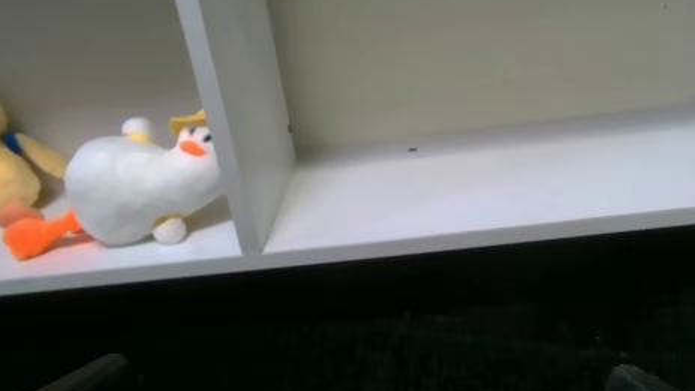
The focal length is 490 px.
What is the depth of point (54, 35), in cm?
41.0
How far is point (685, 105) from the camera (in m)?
0.47
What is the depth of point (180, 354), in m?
0.38
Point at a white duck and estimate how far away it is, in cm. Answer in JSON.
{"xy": [140, 185], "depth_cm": 33.1}
